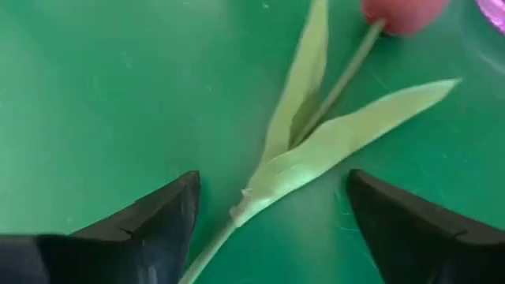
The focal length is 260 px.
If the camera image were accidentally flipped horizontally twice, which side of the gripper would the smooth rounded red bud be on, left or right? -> right
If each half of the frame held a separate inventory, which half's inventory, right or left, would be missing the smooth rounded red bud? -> left
